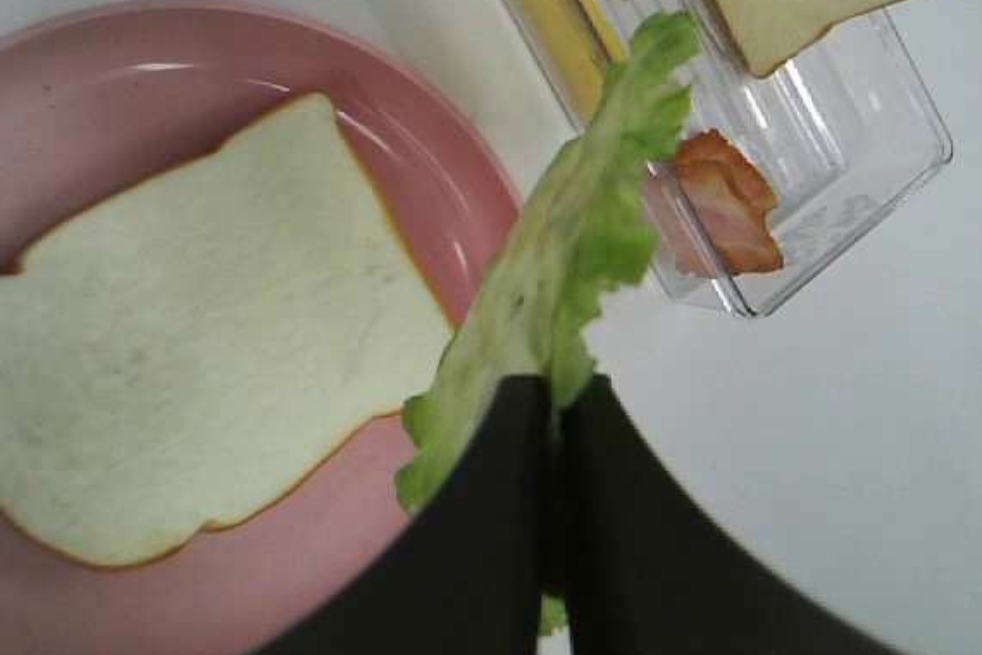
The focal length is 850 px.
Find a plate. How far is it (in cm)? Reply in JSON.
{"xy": [121, 90], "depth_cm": 25.9}
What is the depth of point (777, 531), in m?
0.359
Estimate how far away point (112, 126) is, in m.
0.259
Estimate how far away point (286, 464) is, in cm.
25.3
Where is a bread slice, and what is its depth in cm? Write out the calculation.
Position in the image: (224, 318)
Edges: (109, 201), (271, 503)
Size in the image = sqrt((271 - 109)^2 + (503 - 201)^2) = 343 px
Real size ≈ 9.9 cm
Depth = focal length * real size / size in the image = 850 * 9.9 / 343 = 24.5 cm
